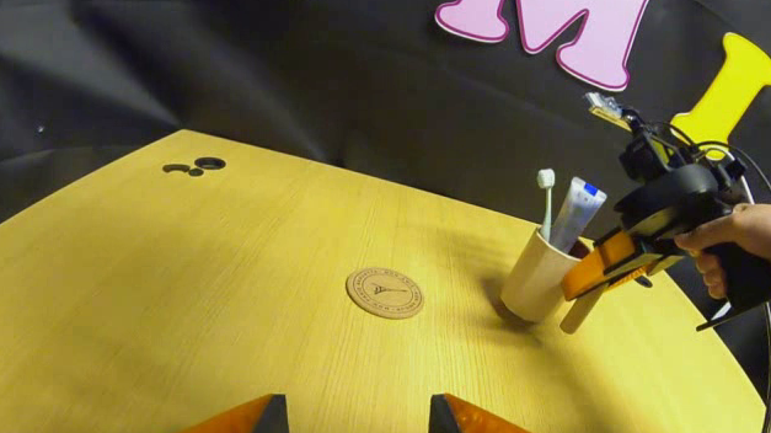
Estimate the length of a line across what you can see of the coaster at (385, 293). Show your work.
Real size ≈ 9.2 cm
Edges: (346, 280), (422, 305)
Apparent size = √((422 − 346)² + (305 − 280)²) = 80 px
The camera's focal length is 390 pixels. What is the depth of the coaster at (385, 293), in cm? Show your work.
Depth = focal length × real size ÷ apparent size = 390 × 9.2 ÷ 80 = 44.8 cm
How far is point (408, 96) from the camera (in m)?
0.634
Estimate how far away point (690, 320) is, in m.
0.546
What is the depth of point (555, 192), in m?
0.713
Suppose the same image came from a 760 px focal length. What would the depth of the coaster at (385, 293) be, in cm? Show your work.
Depth = focal length × real size ÷ apparent size = 760 × 9.2 ÷ 80 = 87.4 cm
